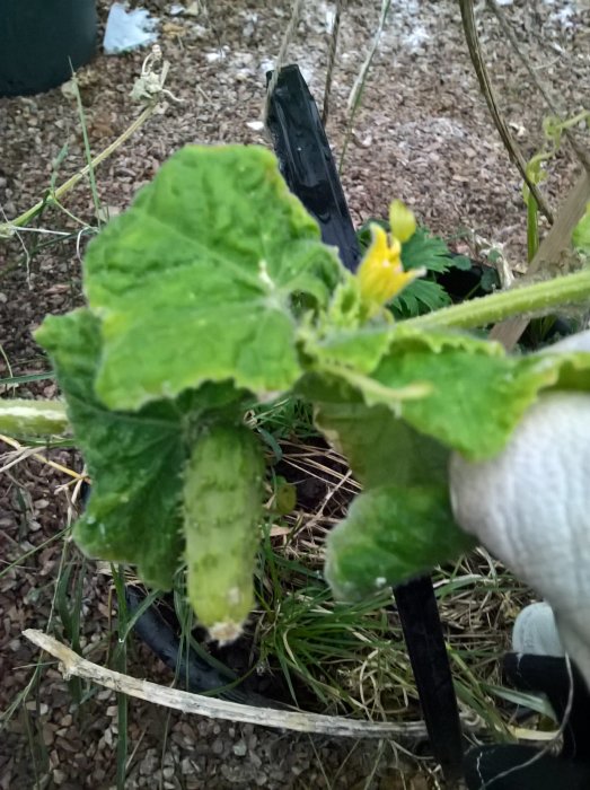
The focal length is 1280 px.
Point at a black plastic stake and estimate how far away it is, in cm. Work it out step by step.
Position in the image: (335, 229)
Edge pixels: (290, 66), (454, 777)
Size in pixels = sqrt((454 - 290)**2 + (777 - 66)**2) = 730 px
Physical size ~ 35.2 cm
Distance = focal length * physical size / size in pixels = 1280 * 35.2 / 730 = 61.7 cm
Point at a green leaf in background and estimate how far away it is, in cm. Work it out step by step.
Position in the image: (120, 458)
Edge pixels: (68, 314), (167, 587)
Size in pixels = sqrt((167 - 68)**2 + (587 - 314)**2) = 290 px
Physical size ~ 10.9 cm
Distance = focal length * physical size / size in pixels = 1280 * 10.9 / 290 = 48.1 cm
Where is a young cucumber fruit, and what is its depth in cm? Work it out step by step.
Position in the image: (222, 527)
Edge pixels: (220, 640), (227, 426)
Size in pixels = sqrt((227 - 220)**2 + (640 - 426)**2) = 214 px
Physical size ~ 7.3 cm
Distance = focal length * physical size / size in pixels = 1280 * 7.3 / 214 = 43.7 cm
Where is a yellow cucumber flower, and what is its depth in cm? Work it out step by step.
Position in the image: (386, 262)
Edge pixels: (369, 317), (403, 204)
Size in pixels = sqrt((403 - 369)**2 + (317 - 204)**2) = 118 px
Physical size ~ 4.1 cm
Distance = focal length * physical size / size in pixels = 1280 * 4.1 / 118 = 44.5 cm
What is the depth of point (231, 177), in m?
0.444
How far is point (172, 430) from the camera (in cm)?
47.4
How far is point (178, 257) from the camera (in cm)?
42.8
